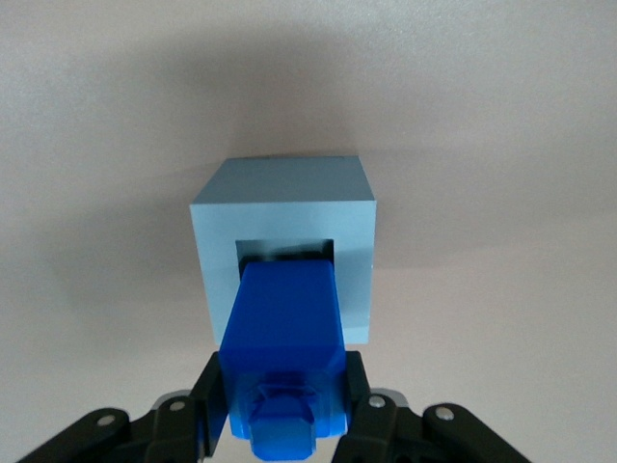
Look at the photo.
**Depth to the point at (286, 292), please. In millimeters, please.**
164 millimeters

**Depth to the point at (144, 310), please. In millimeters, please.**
305 millimeters

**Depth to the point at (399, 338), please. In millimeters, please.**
314 millimeters

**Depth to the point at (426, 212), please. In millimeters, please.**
262 millimeters

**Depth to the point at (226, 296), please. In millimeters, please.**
199 millimeters

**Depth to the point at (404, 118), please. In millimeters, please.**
234 millimeters

